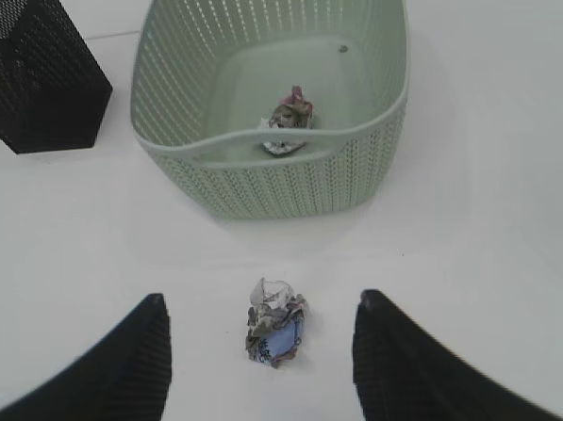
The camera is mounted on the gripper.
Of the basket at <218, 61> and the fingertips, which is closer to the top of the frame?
the basket at <218, 61>
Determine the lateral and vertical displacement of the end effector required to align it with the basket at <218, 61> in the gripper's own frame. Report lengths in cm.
left by 2.8 cm, then up by 2.4 cm
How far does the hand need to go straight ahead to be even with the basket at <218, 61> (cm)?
about 30.5 cm
